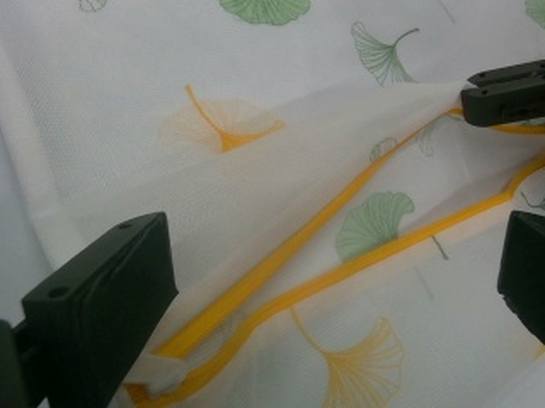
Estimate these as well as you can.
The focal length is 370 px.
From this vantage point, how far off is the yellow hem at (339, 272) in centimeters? 16.5
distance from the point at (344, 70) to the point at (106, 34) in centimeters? 11.8
